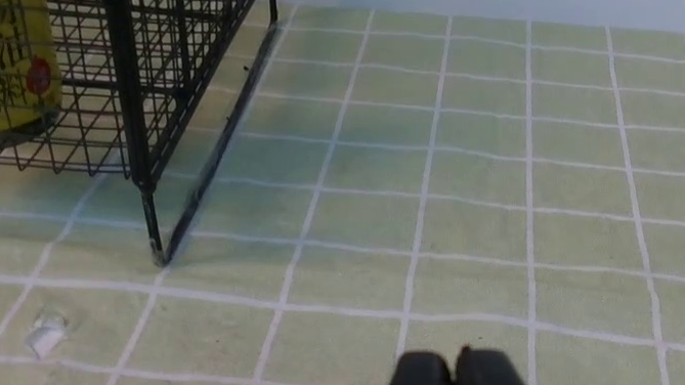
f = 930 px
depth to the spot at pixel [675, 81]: 0.512 metres
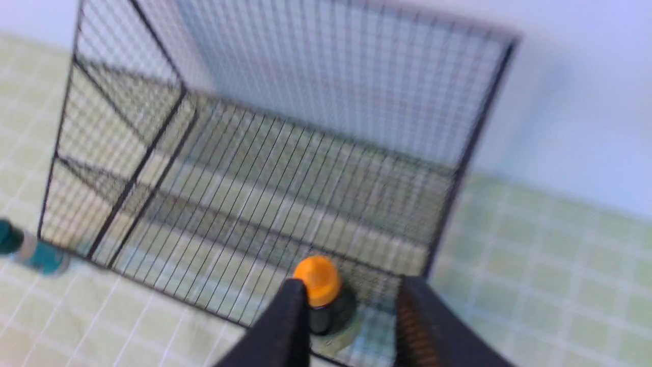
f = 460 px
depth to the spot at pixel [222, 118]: 0.585 metres
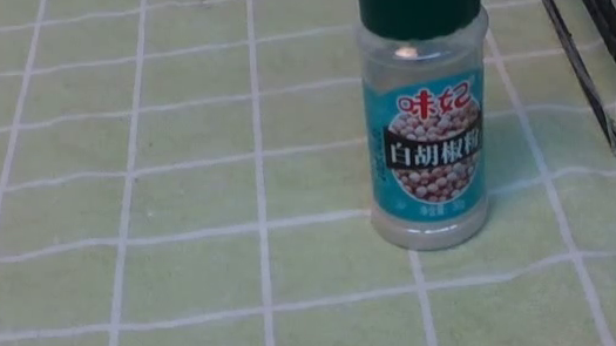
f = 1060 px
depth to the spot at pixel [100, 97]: 0.431 metres
